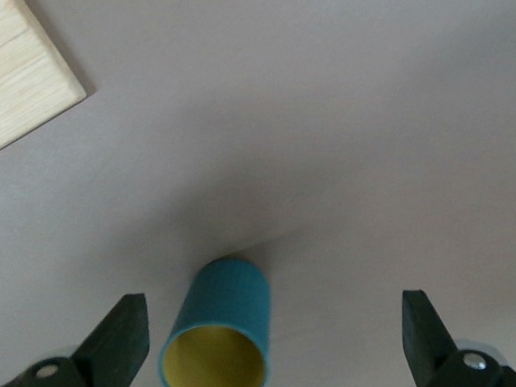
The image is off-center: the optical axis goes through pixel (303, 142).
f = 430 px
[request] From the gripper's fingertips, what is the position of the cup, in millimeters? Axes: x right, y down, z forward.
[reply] (-44, 118, 157)
